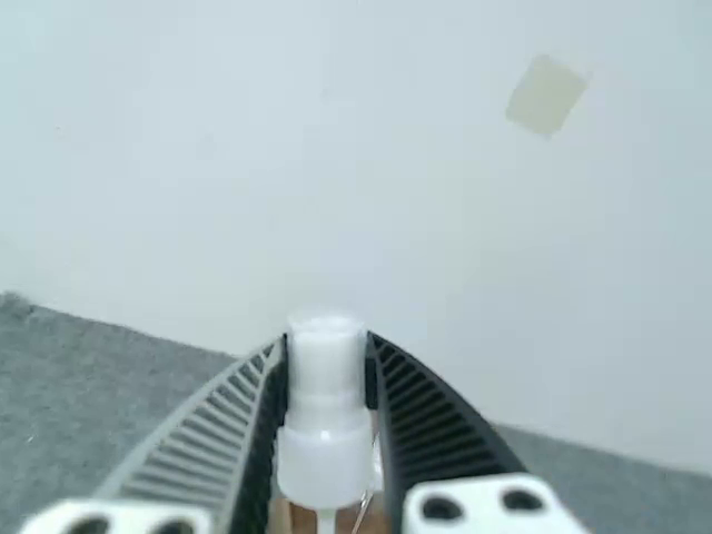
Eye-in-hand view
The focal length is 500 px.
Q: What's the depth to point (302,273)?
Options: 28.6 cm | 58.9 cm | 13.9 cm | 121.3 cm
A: 58.9 cm
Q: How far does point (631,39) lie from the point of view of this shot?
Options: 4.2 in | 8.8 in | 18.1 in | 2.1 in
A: 18.1 in
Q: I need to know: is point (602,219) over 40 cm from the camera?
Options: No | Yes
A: Yes
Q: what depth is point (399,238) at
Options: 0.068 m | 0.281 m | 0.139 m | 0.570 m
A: 0.570 m
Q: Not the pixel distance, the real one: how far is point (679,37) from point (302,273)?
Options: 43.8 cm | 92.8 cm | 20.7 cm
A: 43.8 cm
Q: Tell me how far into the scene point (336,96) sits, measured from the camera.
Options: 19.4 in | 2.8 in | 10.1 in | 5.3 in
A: 19.4 in
